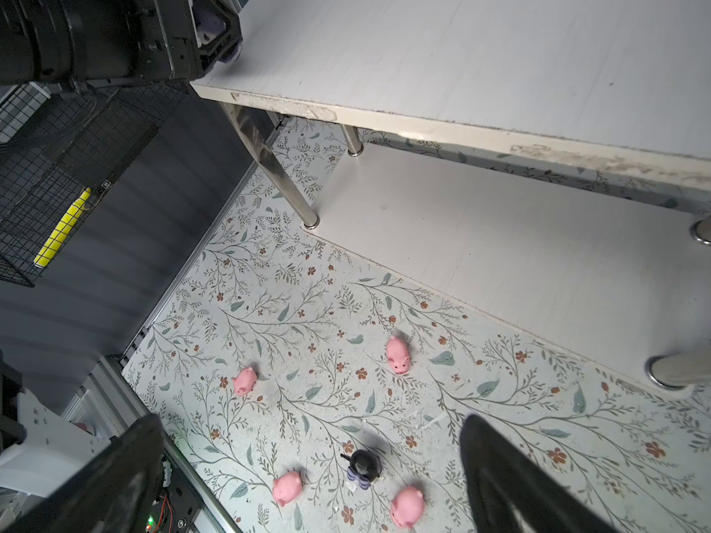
What's the range from the camera to the spot at pixel (x=647, y=475)? I need it in centimetres.
37.1 centimetres
depth check: the spot at pixel (x=99, y=67) vs the spot at pixel (x=315, y=335), which is farther
The spot at pixel (x=315, y=335)
I want to know how far the spot at pixel (x=528, y=395) is from the camera. I need it in centimetres.
42.0 centimetres
What is the depth value of the spot at pixel (x=425, y=269)? I need it in centimetres.
44.6 centimetres
What distance is the spot at pixel (x=464, y=209) from the camera at? I need it in centimetres.
46.7 centimetres
How far off is the spot at pixel (x=303, y=400) from whoever took this picture? I need it in centimetres.
47.8 centimetres
